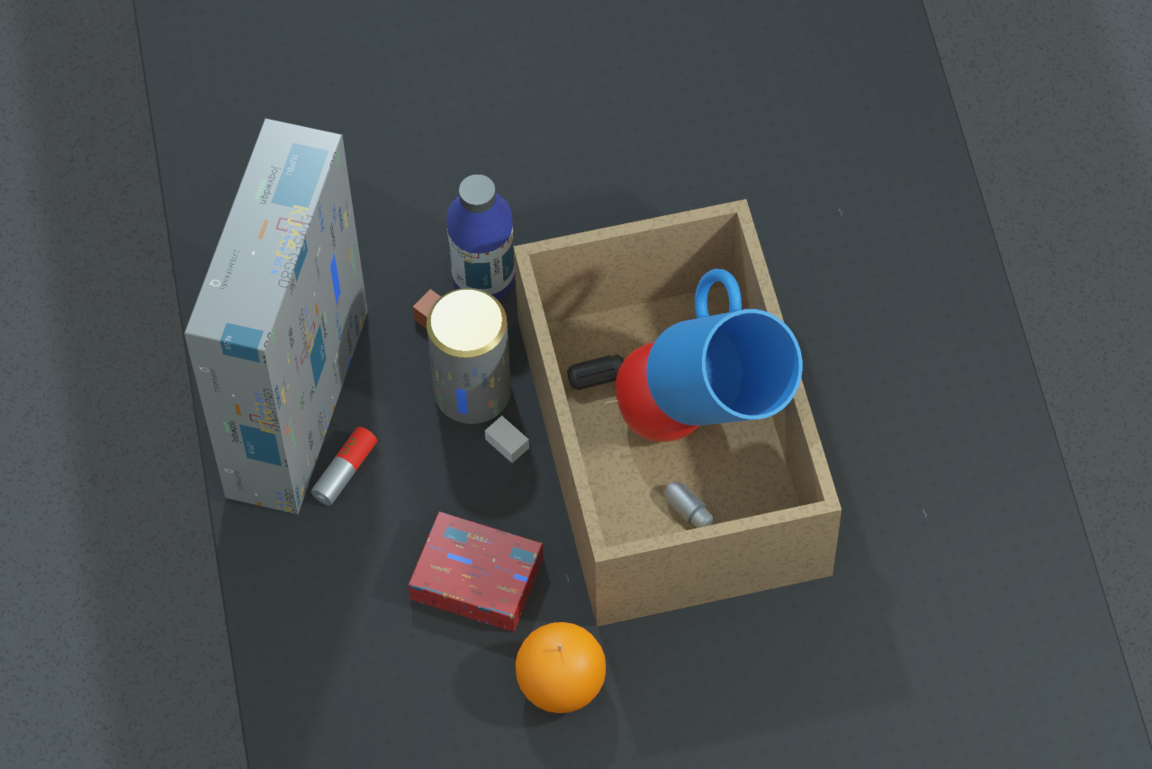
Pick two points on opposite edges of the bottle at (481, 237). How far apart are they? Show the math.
Physical span ≈ 5.4 cm
Edges: (448, 239), (512, 236)
Span in the image = √((512 - 448)² + (239 - 236)²) = 64 px
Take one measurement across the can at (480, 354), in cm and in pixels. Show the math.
Physical span ≈ 6.5 cm
Edges: (430, 358), (508, 353)
Span in the image = √((508 - 430)² + (358 - 353)²) = 78 px
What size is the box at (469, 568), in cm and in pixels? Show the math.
Physical span ≈ 9.5 cm
Edges: (421, 554), (531, 588)
Span in the image = √((531 - 421)² + (588 - 554)²) = 115 px
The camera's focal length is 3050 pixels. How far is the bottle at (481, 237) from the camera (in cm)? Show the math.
Depth = focal length × physical span / span in the image = 3050 × 5.4 / 64 = 257.3 cm
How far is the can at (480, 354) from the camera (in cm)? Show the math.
Depth = focal length × physical span / span in the image = 3050 × 6.5 / 78 = 254.2 cm
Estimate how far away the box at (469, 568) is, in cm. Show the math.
Depth = focal length × physical span / span in the image = 3050 × 9.5 / 115 = 252.0 cm
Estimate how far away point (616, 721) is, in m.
2.458
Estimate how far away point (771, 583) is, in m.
2.505
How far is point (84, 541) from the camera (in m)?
3.531
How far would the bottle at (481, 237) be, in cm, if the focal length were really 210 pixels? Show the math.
Depth = focal length × physical span / span in the image = 210 × 5.4 / 64 = 17.7 cm
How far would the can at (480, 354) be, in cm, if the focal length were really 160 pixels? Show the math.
Depth = focal length × physical span / span in the image = 160 × 6.5 / 78 = 13.3 cm
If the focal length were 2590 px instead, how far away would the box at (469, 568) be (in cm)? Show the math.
Depth = focal length × physical span / span in the image = 2590 × 9.5 / 115 = 214.0 cm
